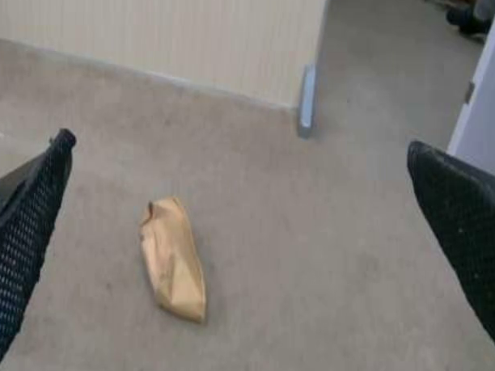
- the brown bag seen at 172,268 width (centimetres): 8.3
